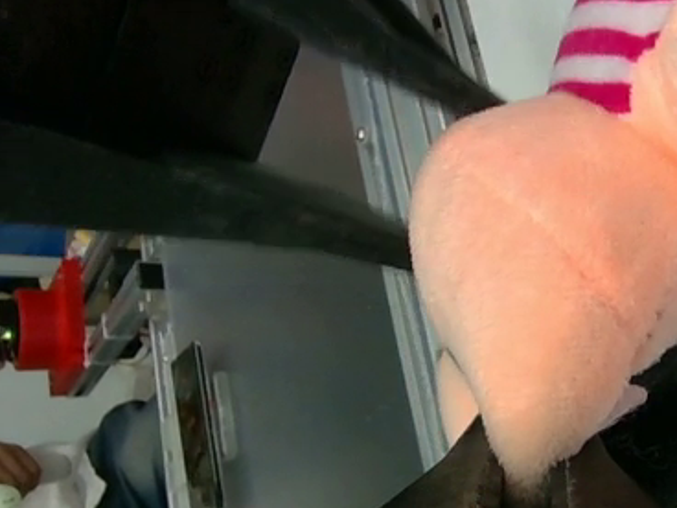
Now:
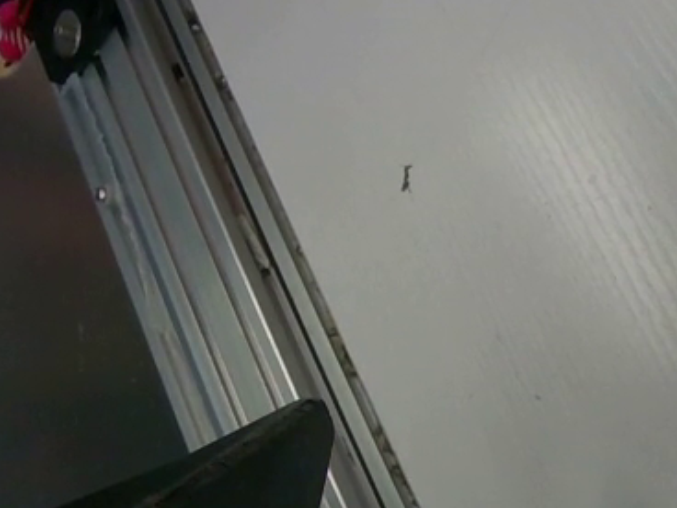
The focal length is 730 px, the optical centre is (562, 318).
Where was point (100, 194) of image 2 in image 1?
[360, 134]
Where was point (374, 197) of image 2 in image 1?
hidden
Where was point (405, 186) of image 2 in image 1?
hidden
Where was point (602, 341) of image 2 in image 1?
out of view
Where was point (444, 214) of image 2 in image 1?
hidden
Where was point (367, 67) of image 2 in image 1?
hidden
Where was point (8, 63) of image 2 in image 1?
hidden
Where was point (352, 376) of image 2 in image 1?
hidden
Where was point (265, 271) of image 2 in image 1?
hidden
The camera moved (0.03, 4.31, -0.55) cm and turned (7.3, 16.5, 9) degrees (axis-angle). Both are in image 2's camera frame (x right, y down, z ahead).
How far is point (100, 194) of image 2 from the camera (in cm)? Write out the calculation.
Same point in image 1: (360, 134)
Lens distortion: too large to triangulate
Depth ≈ 43.4 cm
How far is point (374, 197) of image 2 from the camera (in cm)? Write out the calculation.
Same point in image 1: hidden, so can't triangulate
Depth ≈ 33.1 cm
